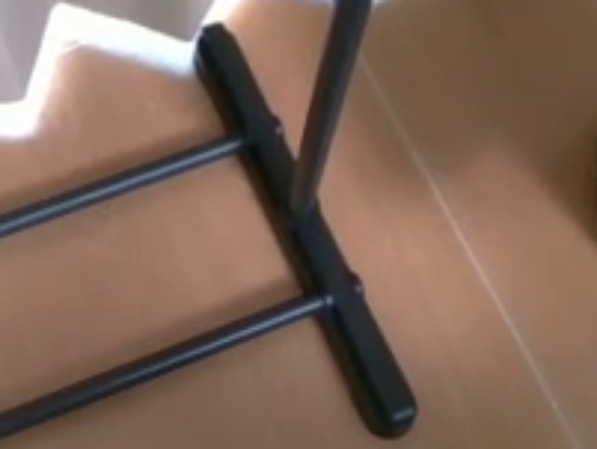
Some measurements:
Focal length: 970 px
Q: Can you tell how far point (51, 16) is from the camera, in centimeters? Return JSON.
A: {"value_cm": 92.9}
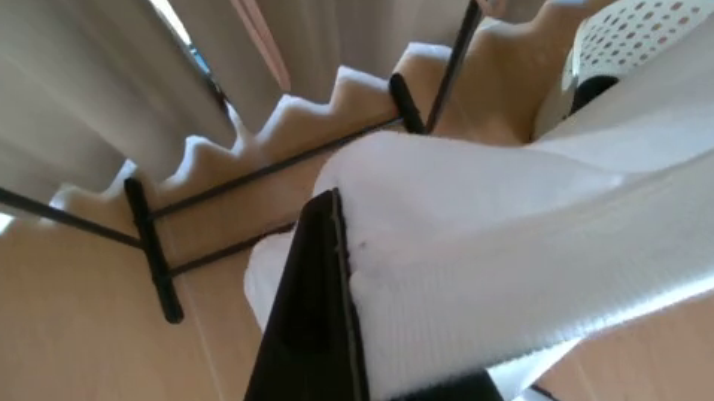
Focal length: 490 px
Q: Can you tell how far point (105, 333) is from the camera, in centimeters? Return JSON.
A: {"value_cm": 121.0}
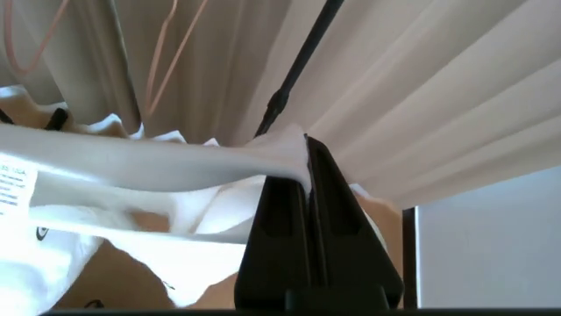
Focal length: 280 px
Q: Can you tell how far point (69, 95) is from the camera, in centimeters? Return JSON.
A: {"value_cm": 104.7}
